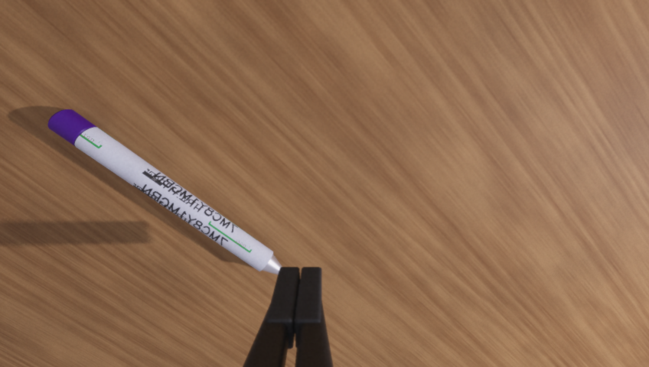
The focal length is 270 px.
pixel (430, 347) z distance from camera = 186 mm
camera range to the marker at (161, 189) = 134 mm
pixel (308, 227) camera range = 155 mm
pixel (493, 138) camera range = 141 mm
